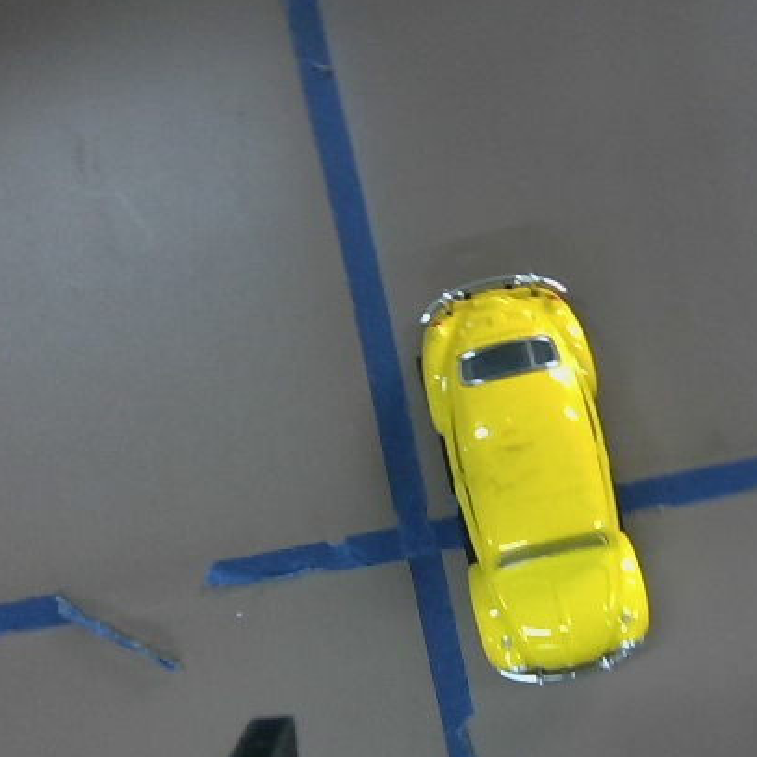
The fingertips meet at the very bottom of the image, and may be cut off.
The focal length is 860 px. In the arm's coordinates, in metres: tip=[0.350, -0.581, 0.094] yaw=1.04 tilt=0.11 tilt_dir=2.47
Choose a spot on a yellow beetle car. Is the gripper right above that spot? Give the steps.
Yellow beetle car: at (557, 592)
Where the gripper would land: (533, 646)
Error right in the image ≈ 0.006 m
Error up in the image ≈ 0.014 m
Image right, in the arm's axes = (cos(yaw), sin(yaw)) = (cos(1.04), sin(1.04)) = (0.506, 0.862)
Image up, in the arm's axes = (-sin(yaw), cos(yaw)) = (-0.862, 0.506)
Move = error right × image right + error up × image up = 0.006 × (0.506, 0.862) + 0.014 × (-0.862, 0.506) = (-0.009, 0.012) m
New position = tip + move = (0.350, -0.581) + (-0.009, 0.012) = (0.341, -0.569) m
Distance to move = √((-0.009)² + 0.012²) = 0.015 m
Lined up (within 0.02 m)? 0.015 < 0.02, so yes
